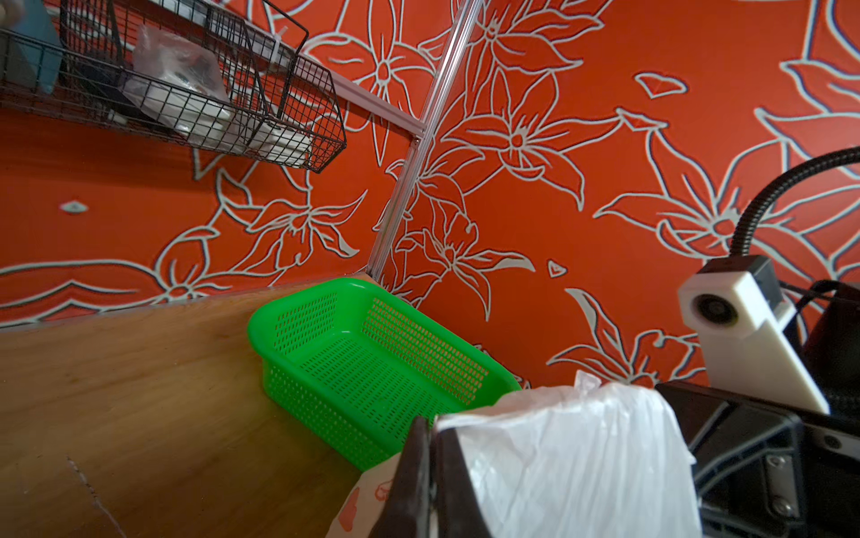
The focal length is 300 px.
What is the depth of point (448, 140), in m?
0.757
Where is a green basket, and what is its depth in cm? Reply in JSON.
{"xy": [363, 365], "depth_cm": 52.1}
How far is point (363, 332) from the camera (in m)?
0.578
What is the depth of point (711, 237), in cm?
52.3
